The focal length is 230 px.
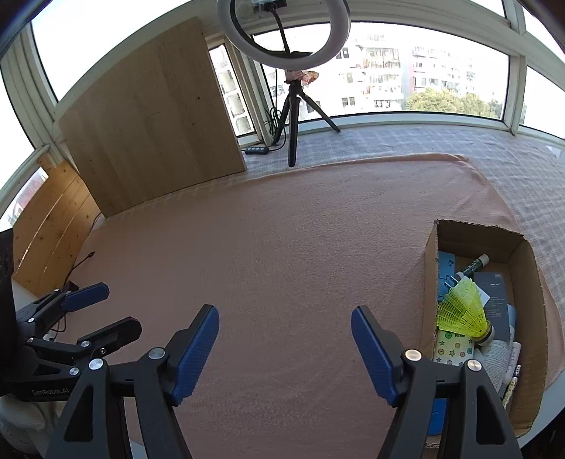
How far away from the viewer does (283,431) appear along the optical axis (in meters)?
0.180

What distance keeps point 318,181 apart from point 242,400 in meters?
0.393

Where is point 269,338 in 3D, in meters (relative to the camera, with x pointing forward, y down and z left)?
(0.263, 0.137, 0.017)

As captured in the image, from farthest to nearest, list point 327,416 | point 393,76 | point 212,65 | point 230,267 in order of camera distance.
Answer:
point 393,76, point 212,65, point 230,267, point 327,416

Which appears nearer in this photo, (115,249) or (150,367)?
(150,367)

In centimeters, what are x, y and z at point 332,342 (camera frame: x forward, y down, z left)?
(24.2, 13.3, -5.9)

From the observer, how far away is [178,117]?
0.447m

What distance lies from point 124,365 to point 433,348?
22.8cm

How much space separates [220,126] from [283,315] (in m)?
0.418

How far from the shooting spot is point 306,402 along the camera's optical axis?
200mm

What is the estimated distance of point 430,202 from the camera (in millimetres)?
339

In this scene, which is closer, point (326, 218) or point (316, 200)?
point (326, 218)

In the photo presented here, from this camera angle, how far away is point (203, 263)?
0.374m

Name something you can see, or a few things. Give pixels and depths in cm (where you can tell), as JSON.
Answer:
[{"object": "bare pink blanket", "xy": [283, 251], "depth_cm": 34.9}, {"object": "marker", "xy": [475, 264], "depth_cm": 22.5}, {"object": "star-patterned card", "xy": [451, 348], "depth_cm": 16.6}, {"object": "dark booklet", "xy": [493, 287]}, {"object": "yellow shuttlecock", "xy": [464, 309], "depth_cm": 18.2}, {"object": "cardboard box", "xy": [430, 259], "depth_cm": 24.2}]

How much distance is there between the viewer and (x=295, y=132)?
47.3cm

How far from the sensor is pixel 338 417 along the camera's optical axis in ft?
0.588

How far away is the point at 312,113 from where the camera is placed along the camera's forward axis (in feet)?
1.944

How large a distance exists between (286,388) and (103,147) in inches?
28.34
